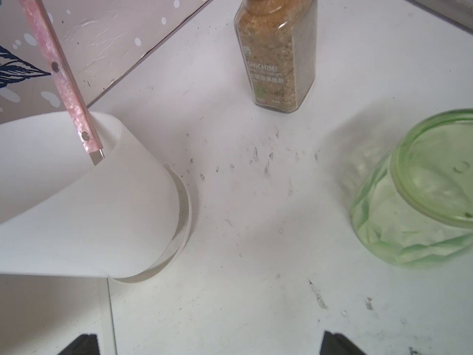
- Taking the spice jar at (274, 24) as the starting point, is the green jar at (460, 180) up or down in the frame? Format: JSON
- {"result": "down"}
- Looking at this photo, which direction (right or left) should the gripper shift to avoid the spice jar at (274, 24)? Format: JSON
- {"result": "left"}
- Looking at the picture, would you say the spice jar at (274, 24) is left or right of the green jar at (460, 180)? Format: JSON
- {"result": "left"}
- If someone dragged the green jar at (460, 180) to the spice jar at (274, 24), would that drag bring the object closer to the camera or farther from it? Format: JSON
- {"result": "farther"}
